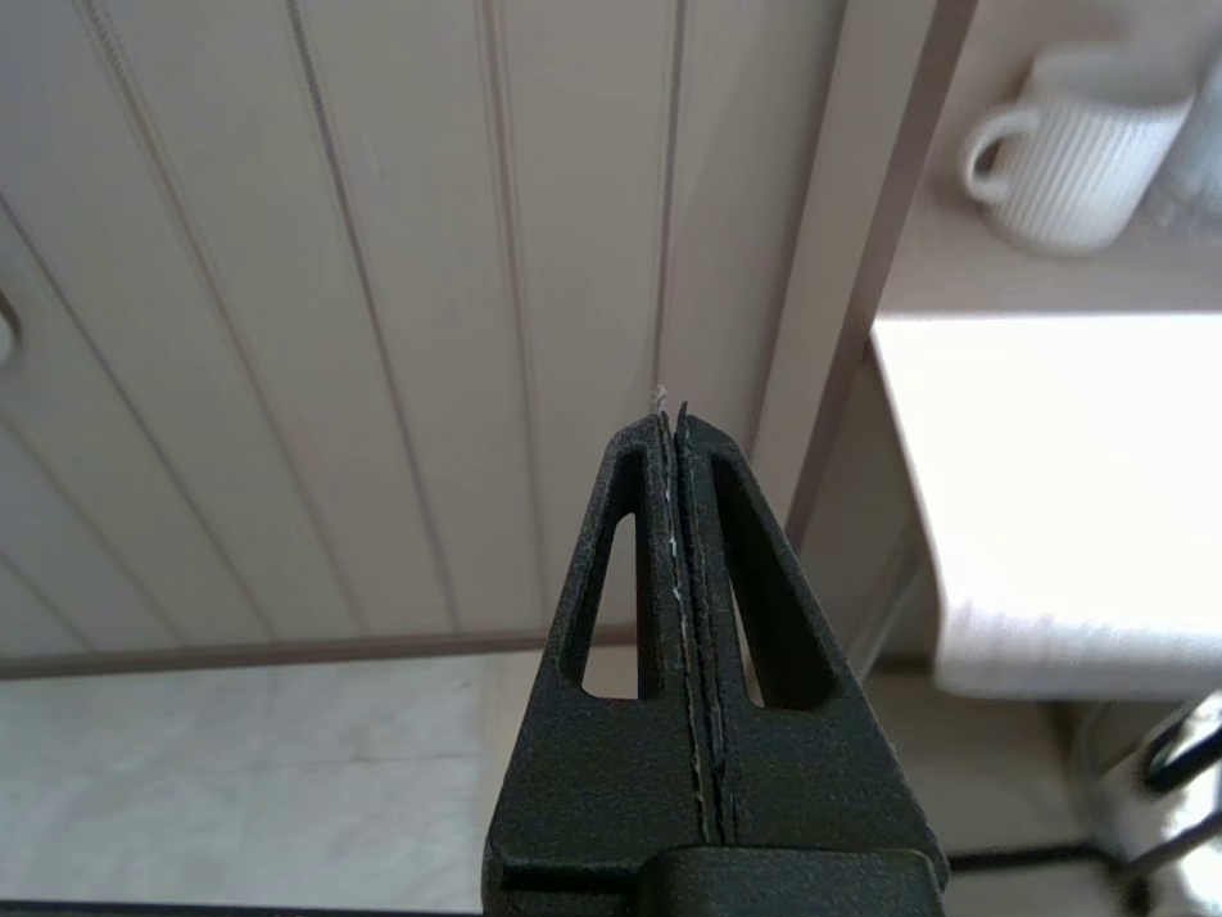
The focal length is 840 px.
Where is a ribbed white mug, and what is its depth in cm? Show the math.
Pixel: (1089, 126)
Opposite edges: (1012, 242), (1121, 47)
Apparent size = sqrt((1121 - 1012)^2 + (242 - 47)^2) = 223 px
Real size ≈ 13.6 cm
Distance = focal length * real size / apparent size = 840 * 13.6 / 223 = 51.2 cm
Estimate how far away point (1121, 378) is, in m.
0.478
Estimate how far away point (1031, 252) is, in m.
0.556
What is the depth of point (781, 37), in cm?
56.4
